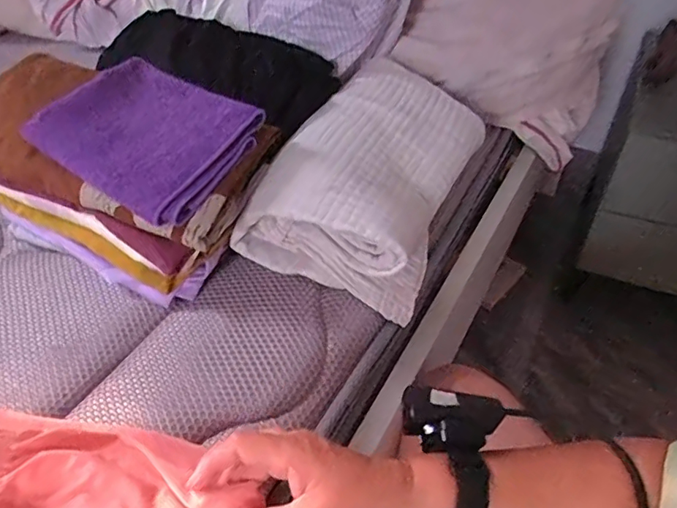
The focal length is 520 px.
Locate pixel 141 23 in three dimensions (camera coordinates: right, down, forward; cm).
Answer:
(-23.4, -27.3, 61.9)

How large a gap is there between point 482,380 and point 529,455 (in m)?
0.156

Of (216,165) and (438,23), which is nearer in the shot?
(216,165)

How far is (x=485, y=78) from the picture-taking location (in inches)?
23.68

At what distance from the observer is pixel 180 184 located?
0.423 meters

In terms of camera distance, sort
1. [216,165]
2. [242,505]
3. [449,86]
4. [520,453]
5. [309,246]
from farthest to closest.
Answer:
[449,86] > [309,246] > [216,165] > [520,453] > [242,505]

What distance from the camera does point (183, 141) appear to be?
0.443 meters

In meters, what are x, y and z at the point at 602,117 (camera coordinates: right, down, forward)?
(0.404, -0.209, 0.797)

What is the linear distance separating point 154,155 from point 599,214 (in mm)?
652

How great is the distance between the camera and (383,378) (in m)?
0.475

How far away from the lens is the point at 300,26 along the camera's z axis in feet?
1.790

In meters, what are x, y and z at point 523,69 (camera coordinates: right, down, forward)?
(0.214, -0.213, 0.600)

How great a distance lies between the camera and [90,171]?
42.5cm

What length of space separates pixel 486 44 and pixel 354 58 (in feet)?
0.485

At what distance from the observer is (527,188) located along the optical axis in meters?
0.784

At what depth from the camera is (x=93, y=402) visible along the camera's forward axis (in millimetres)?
421

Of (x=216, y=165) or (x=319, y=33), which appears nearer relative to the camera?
(x=216, y=165)

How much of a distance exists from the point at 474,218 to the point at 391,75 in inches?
7.49

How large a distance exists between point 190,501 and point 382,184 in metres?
0.302

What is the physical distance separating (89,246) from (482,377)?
39.9 cm

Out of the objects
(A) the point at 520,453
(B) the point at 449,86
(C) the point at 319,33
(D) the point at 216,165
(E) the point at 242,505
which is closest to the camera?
(E) the point at 242,505

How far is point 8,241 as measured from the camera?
1.841 feet

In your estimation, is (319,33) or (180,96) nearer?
(180,96)
